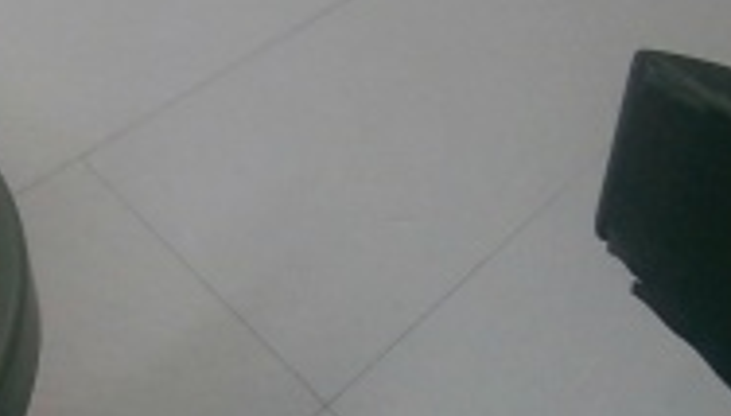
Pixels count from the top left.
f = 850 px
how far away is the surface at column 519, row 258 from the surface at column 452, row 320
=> 2.8 centimetres
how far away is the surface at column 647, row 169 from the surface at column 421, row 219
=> 13.8 centimetres
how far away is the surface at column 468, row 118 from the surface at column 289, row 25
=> 6.3 centimetres
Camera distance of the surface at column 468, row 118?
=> 26.0 centimetres
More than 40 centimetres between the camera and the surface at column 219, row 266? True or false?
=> False
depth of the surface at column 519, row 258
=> 23.2 centimetres
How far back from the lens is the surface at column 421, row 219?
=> 23.2 centimetres
